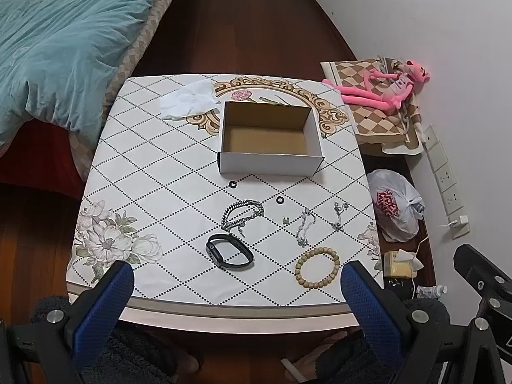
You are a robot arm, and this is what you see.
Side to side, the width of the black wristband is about 0.07 m.
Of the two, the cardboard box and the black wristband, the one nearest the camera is the black wristband.
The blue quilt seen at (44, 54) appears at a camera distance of 0.39 m.
